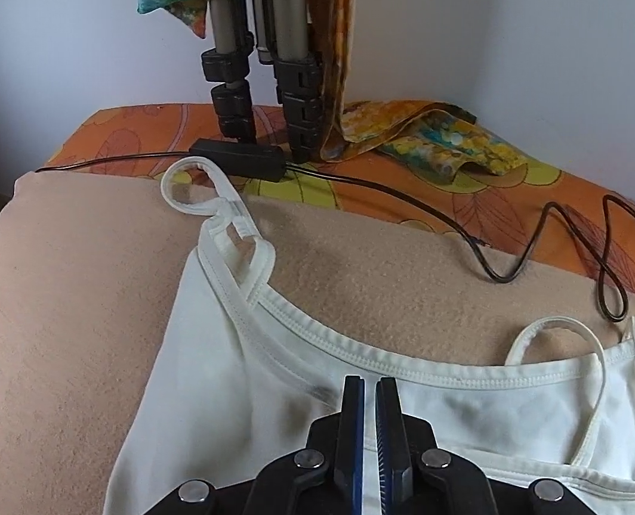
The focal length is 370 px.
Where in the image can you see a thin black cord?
(539,234)

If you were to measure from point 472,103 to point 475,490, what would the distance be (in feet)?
0.731

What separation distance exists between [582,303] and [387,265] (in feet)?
0.354

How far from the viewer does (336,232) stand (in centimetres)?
19.5

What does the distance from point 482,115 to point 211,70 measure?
0.569 feet

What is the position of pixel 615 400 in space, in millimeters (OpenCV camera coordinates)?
(133, 63, 116)

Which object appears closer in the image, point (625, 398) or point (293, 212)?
point (625, 398)

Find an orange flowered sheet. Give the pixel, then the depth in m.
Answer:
(628, 228), 0.180 m

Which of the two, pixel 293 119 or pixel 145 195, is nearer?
pixel 293 119

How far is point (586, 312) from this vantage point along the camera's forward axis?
151mm

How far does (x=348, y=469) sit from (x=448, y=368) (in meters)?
0.080

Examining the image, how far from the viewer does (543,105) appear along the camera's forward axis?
18.5 cm

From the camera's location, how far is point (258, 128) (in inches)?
10.23

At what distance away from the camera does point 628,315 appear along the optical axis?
0.480 feet

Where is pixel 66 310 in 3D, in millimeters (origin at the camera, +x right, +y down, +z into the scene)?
(-160, 29, 191)

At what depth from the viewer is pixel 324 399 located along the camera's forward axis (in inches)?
5.17

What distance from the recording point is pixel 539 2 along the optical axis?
0.135 metres

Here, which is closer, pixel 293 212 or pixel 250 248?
pixel 250 248

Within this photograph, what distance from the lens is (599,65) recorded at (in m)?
0.143
